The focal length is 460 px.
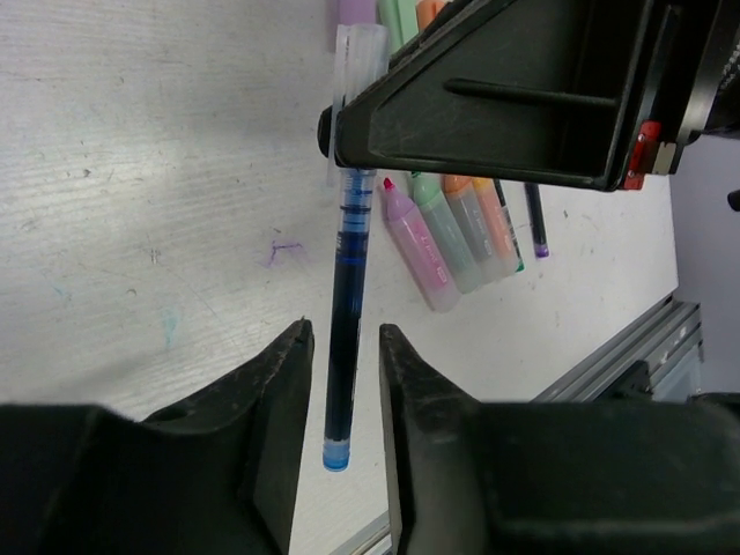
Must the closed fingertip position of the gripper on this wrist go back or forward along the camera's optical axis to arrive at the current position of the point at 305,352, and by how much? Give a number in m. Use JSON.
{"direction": "back", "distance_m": 0.020}

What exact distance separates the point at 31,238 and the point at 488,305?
1.000 feet

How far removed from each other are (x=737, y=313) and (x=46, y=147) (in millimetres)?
795

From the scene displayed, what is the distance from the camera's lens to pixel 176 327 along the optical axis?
22.1 cm

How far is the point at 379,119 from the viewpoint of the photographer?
0.118 meters

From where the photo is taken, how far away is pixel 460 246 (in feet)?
1.070

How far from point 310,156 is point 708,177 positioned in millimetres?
590

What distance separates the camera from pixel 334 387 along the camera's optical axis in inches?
5.56

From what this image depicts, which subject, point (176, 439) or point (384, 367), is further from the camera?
point (384, 367)

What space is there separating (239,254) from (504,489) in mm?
224

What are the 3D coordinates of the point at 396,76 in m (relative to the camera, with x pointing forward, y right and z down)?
(0.115, 0.009, -0.052)

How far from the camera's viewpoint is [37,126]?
18.5cm

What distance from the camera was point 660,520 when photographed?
29 mm

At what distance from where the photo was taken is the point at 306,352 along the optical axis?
0.133 meters

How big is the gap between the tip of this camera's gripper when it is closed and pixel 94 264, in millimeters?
126

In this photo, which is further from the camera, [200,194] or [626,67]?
[200,194]

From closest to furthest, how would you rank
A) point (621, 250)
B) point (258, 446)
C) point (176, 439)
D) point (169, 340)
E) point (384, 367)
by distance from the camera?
point (176, 439)
point (258, 446)
point (384, 367)
point (169, 340)
point (621, 250)

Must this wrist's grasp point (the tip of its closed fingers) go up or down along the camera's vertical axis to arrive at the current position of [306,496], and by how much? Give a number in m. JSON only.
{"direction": "down", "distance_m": 0.109}

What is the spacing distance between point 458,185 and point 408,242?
0.062 metres

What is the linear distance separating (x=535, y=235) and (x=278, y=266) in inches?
10.02

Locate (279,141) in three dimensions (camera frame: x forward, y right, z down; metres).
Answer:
(0.252, -0.046, -0.078)

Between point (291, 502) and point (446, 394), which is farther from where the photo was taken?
point (291, 502)

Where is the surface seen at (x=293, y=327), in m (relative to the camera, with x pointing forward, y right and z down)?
(0.138, -0.021, 0.014)

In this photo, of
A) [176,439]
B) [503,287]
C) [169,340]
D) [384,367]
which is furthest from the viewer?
[503,287]

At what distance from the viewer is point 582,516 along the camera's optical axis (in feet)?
0.097

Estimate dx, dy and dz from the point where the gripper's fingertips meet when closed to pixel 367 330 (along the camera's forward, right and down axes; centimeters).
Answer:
(14.4, 0.9, 1.4)

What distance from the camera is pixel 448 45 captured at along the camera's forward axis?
0.116 m
